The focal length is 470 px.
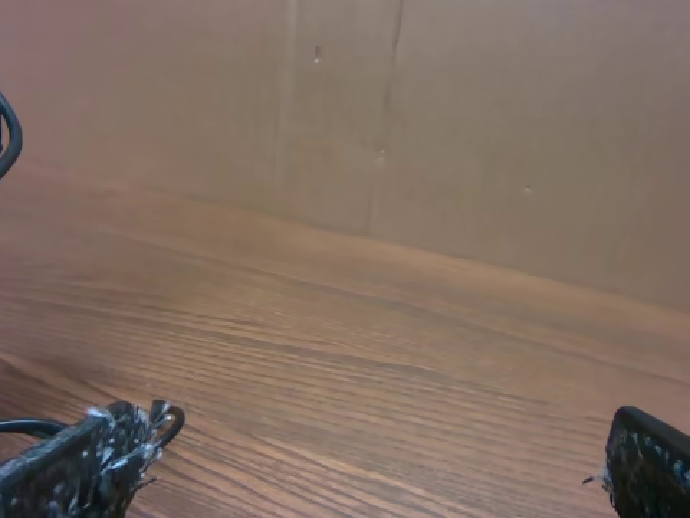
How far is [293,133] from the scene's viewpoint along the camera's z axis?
639 millimetres

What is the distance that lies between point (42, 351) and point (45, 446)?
0.37 meters

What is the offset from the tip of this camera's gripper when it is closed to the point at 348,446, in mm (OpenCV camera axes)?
(-4, 95, 227)

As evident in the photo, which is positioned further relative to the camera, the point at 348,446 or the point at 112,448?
the point at 348,446

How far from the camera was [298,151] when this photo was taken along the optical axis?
2.122ft

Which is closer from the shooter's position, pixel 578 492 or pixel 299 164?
pixel 578 492

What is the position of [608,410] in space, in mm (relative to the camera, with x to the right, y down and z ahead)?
(222, 128, 373)

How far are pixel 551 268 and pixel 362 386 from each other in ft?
1.13

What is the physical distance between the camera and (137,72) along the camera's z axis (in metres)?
0.68

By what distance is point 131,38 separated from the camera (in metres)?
0.67

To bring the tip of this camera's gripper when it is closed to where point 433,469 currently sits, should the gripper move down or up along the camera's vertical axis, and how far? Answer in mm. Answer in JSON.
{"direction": "down", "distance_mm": 107}

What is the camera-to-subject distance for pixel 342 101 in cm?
60.2

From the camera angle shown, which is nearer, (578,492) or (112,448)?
(112,448)

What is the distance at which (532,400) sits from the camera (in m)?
0.38

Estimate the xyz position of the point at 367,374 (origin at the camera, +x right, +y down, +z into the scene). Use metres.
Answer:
(0.020, 0.097, 0.392)

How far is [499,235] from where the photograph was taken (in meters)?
0.60

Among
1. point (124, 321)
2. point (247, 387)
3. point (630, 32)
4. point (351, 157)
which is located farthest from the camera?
point (351, 157)

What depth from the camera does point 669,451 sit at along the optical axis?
0.07 meters

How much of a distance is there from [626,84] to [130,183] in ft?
2.28

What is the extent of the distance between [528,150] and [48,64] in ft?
2.31

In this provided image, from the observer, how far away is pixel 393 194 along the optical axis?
2.050 ft

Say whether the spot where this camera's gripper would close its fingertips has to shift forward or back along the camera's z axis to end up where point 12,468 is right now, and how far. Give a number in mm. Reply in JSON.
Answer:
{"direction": "back", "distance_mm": 25}

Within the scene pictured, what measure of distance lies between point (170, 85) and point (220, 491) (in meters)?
0.57

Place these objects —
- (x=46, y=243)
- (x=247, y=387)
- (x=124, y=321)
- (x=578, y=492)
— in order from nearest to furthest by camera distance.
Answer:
(x=578, y=492) < (x=247, y=387) < (x=124, y=321) < (x=46, y=243)

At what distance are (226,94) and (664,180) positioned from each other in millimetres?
567

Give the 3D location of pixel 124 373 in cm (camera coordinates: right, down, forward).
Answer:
(-16.7, 8.7, 36.9)

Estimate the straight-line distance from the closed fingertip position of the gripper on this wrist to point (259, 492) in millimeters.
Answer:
227
